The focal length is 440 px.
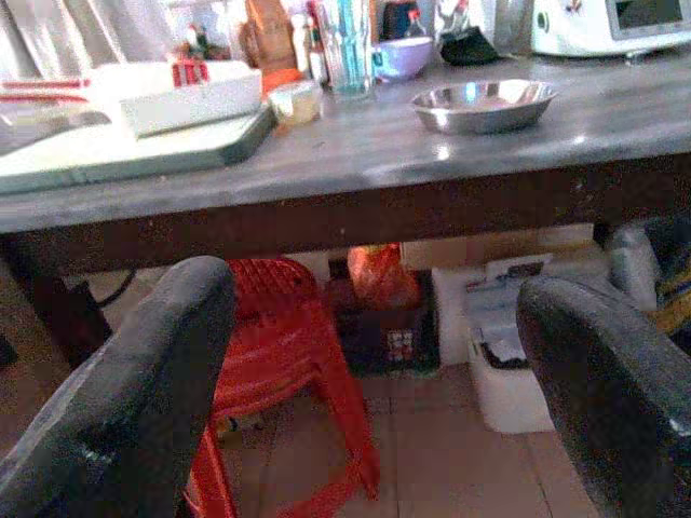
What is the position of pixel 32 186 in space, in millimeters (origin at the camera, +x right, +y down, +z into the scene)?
(-349, -84, 482)

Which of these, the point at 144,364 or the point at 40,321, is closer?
the point at 144,364

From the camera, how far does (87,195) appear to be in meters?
0.449

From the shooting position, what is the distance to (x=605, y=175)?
41.2 centimetres

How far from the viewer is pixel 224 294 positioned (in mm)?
93

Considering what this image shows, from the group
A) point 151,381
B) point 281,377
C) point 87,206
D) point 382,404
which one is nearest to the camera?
point 151,381

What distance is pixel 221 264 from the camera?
0.312 ft

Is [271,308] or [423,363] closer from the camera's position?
[271,308]

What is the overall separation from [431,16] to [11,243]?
2.778 feet

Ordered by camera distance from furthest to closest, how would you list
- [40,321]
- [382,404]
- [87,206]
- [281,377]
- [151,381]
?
[382,404]
[281,377]
[40,321]
[87,206]
[151,381]

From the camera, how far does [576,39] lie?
0.704 metres

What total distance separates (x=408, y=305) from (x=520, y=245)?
279mm

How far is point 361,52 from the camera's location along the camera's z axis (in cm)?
70.6

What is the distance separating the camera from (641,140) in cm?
38.7

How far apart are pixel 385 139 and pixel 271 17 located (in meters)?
0.582

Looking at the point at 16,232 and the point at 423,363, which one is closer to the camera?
the point at 16,232

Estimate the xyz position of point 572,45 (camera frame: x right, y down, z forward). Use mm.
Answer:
(364, -350, 703)

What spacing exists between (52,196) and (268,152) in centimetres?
23.1

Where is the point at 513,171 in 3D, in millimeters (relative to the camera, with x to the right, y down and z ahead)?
(152, -83, 402)

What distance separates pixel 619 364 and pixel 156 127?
2.036 ft

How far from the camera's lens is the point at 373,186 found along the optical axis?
16.28 inches

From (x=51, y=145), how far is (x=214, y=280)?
64.9 cm

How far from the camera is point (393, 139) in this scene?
0.464m
